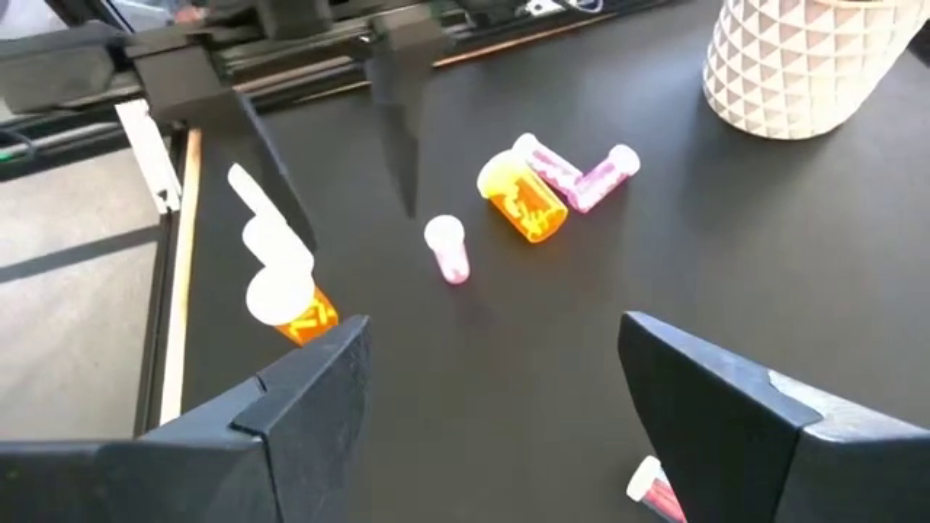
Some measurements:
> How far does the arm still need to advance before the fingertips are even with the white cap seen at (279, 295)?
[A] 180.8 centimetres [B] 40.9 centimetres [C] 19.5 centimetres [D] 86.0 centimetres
C
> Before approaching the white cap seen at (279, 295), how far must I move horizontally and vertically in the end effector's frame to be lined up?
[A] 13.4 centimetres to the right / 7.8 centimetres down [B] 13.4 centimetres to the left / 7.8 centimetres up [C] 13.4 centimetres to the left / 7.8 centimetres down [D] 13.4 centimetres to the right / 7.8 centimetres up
C
